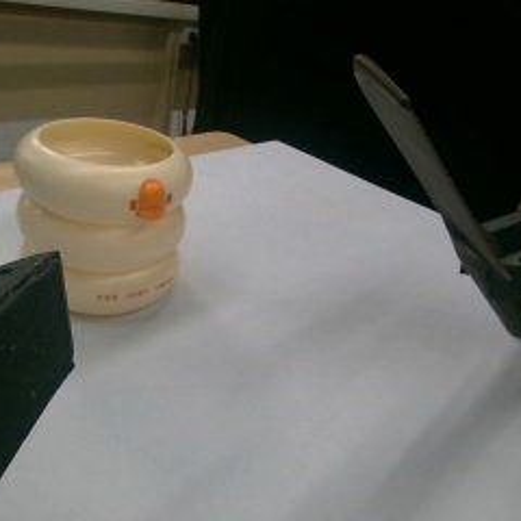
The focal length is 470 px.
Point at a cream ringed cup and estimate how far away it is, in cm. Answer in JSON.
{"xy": [100, 211], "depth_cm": 25.4}
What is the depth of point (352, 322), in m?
0.349
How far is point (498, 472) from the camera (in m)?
0.259
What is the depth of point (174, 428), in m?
0.243
